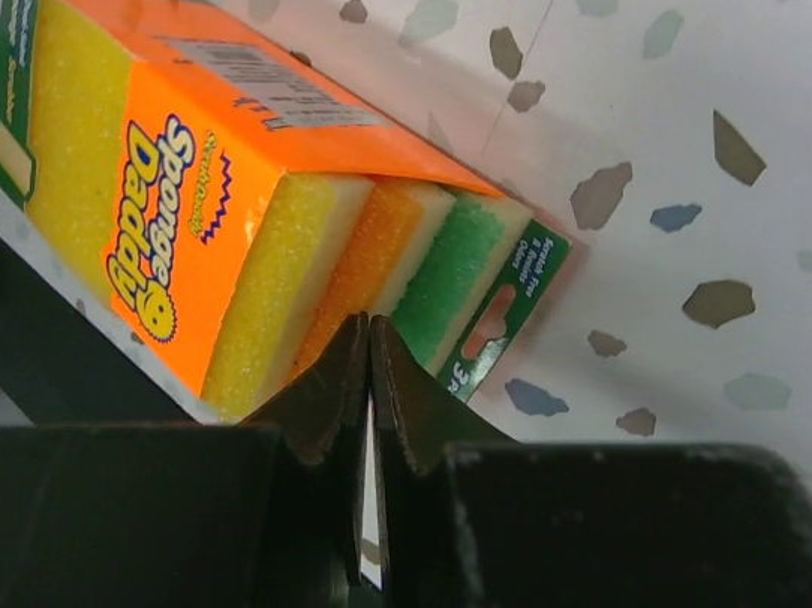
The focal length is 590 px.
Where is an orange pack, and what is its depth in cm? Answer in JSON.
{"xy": [153, 187], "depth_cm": 14.3}
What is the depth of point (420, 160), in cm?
14.7
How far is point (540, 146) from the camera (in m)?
0.160
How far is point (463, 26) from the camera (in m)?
0.163
